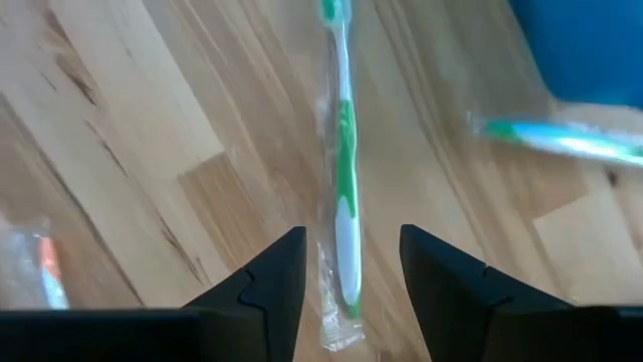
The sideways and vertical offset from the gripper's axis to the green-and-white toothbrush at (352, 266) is 0.002 m to the right and 0.050 m down.
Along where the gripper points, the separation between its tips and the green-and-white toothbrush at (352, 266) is 0.053 m.
